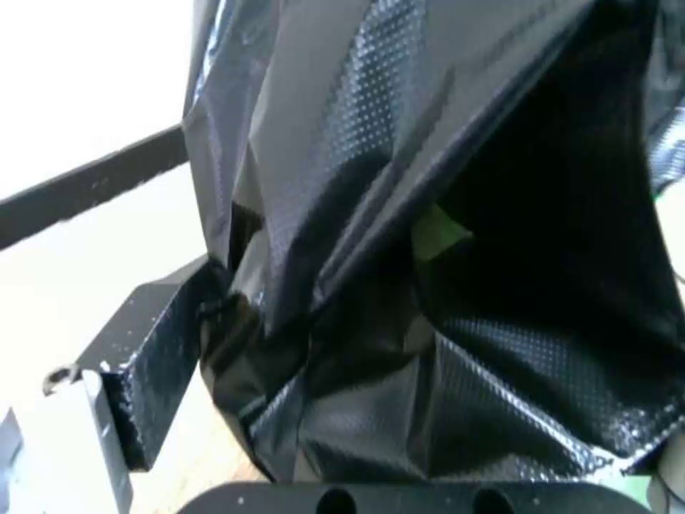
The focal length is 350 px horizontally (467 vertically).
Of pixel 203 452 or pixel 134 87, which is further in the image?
pixel 134 87

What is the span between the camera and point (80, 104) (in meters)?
0.492

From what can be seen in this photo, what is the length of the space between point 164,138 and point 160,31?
12.3cm

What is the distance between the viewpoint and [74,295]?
45.1cm

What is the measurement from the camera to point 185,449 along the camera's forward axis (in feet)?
1.110

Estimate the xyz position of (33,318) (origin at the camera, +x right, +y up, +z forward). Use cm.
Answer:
(-38.8, -5.5, 43.3)

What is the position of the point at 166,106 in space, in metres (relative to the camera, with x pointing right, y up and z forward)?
(-0.283, 0.186, 0.560)

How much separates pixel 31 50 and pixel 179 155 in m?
0.206

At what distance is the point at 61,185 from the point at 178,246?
19.9 cm

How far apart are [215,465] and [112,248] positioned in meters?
0.312

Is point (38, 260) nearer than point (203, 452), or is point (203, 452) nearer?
point (203, 452)

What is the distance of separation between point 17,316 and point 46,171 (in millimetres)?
166

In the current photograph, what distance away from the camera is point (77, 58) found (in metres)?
0.469

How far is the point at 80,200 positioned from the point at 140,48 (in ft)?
0.651

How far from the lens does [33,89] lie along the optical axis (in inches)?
17.92

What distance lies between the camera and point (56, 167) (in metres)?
0.506

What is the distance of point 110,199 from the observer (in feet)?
1.829

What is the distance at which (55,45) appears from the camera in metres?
0.450

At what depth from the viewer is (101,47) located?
1.575 feet

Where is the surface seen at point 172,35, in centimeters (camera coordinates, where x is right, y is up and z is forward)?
(-25.8, 25.6, 52.6)
